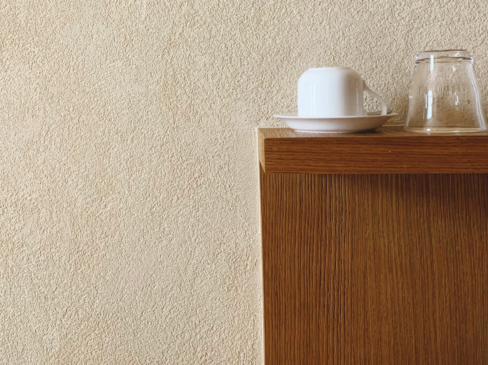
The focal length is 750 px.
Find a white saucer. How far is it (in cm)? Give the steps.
Position in the image: (335, 123)
Edge pixels: (275, 117), (395, 116)
Size in pixels = √((395 - 275)² + (117 - 116)²) = 120 px
Real size ≈ 13.6 cm
Depth = focal length × real size / size in pixels = 750 × 13.6 / 120 = 85.0 cm
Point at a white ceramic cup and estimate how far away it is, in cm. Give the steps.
Position in the image: (334, 94)
Edge pixels: (298, 90), (386, 102)
Size in pixels = √((386 - 298)² + (102 - 90)²) = 89 px
Real size ≈ 10.2 cm
Depth = focal length × real size / size in pixels = 750 × 10.2 / 89 = 86.0 cm
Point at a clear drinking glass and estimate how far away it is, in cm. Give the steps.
Position in the image: (444, 94)
Edge pixels: (438, 50), (450, 132)
Size in pixels = √((450 - 438)² + (132 - 50)²) = 83 px
Real size ≈ 9.6 cm
Depth = focal length × real size / size in pixels = 750 × 9.6 / 83 = 86.7 cm
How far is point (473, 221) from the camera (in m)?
0.939
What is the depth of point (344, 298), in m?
0.957
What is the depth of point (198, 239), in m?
0.998
